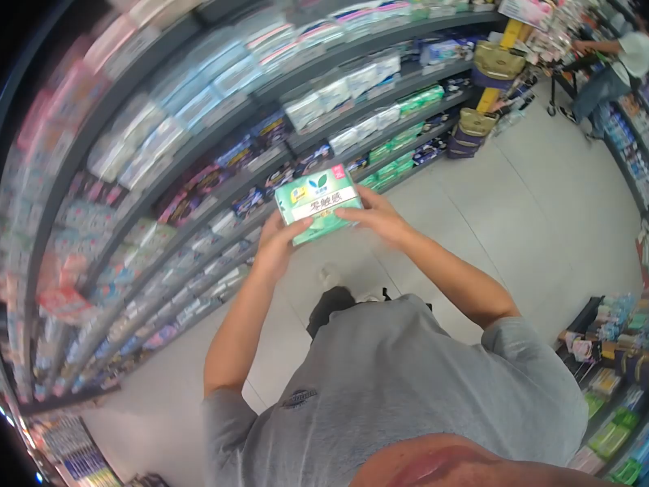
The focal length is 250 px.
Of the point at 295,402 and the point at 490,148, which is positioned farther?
the point at 490,148

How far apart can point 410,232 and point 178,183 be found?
2.081 feet

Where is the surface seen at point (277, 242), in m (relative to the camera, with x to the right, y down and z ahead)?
(-0.074, -0.001, 0.389)

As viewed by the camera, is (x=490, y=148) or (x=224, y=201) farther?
(x=490, y=148)

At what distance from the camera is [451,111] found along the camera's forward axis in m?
0.993

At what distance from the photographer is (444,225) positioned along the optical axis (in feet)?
4.663

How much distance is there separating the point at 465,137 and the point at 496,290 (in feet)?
3.491

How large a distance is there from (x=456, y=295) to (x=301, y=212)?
0.290 metres

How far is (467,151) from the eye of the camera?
1185 millimetres

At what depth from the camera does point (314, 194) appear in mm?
407

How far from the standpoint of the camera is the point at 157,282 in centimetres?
90.4

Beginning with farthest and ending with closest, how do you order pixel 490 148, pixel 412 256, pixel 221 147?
pixel 490 148
pixel 221 147
pixel 412 256

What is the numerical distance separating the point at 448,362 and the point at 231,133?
66.5 cm

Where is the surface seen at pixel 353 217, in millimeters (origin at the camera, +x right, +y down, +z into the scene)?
(46, -42, 398)

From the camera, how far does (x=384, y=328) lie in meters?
0.371

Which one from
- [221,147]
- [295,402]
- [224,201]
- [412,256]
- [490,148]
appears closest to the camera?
[295,402]

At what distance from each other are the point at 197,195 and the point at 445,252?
0.701m

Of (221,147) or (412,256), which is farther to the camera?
(221,147)

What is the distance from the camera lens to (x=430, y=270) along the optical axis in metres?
0.384

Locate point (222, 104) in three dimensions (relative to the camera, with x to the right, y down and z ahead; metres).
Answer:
(-0.212, -0.281, 0.424)

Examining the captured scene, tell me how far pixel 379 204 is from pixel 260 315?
26.9 cm

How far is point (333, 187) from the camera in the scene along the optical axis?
407 mm

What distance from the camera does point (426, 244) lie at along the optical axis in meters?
0.382
